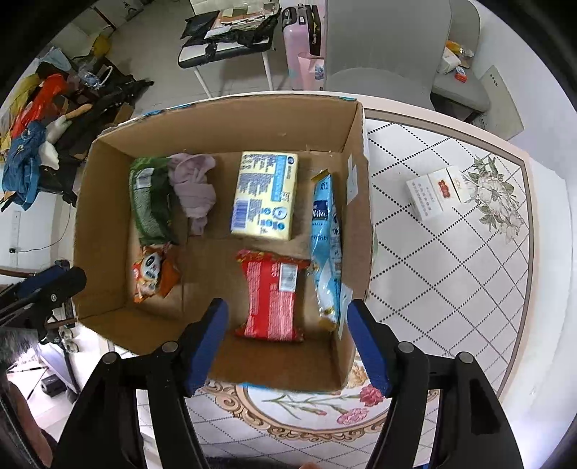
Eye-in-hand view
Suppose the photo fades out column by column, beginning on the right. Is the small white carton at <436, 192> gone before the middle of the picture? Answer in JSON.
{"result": "yes"}
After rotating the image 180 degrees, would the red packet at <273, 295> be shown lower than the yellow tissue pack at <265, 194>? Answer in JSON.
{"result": "no"}
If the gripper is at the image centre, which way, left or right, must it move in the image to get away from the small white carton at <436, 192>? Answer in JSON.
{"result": "left"}
